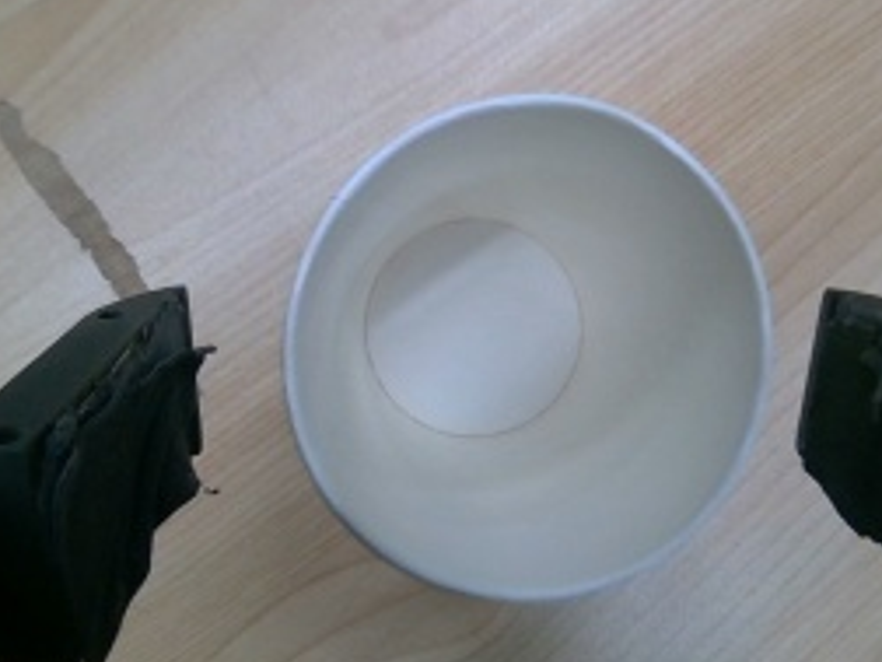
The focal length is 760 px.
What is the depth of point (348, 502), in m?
0.110
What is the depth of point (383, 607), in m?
0.190
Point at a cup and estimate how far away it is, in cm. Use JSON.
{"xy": [530, 334], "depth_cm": 18.6}
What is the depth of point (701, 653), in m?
0.193
